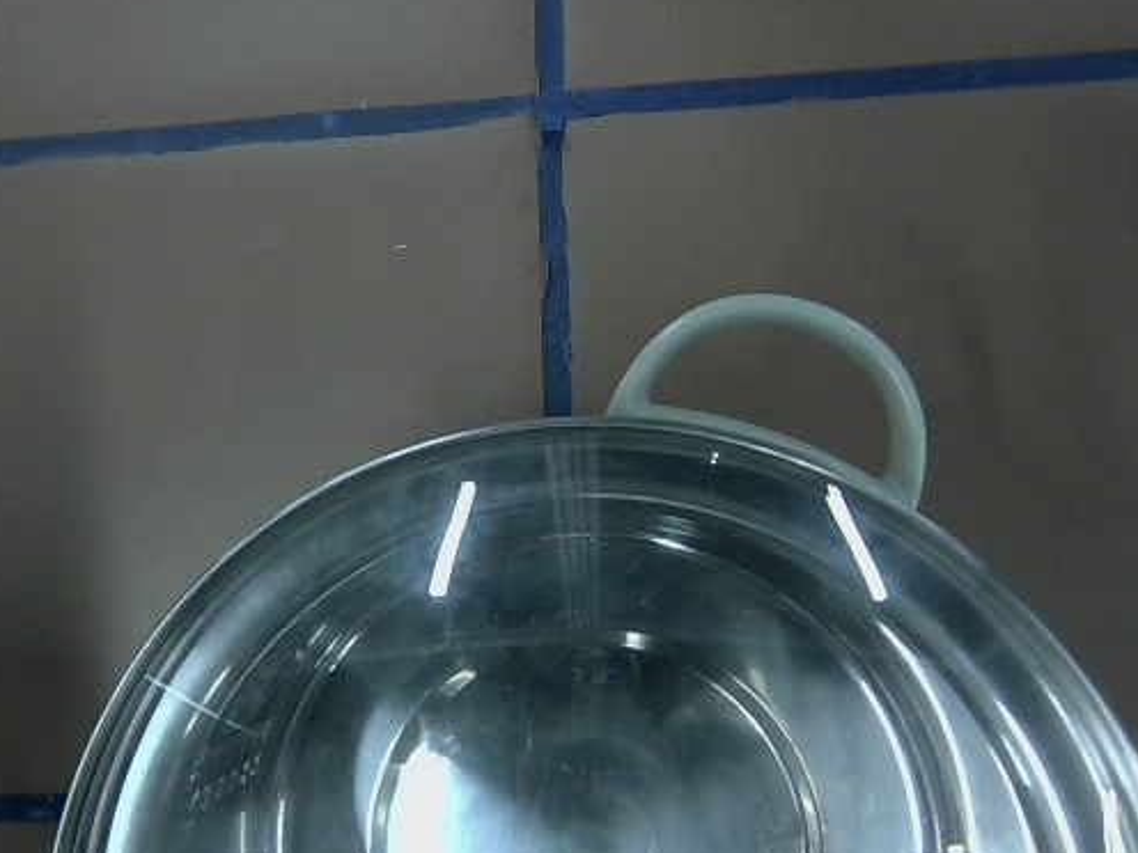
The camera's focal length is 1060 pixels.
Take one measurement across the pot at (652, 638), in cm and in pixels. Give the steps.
True size ≈ 20.7 cm
Edges: (128, 675), (1080, 670)
Size in pixels = √((1080 - 128)² + (675 - 670)²) = 952 px
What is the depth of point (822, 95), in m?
0.36
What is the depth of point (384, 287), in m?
0.37
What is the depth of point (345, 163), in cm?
37.4
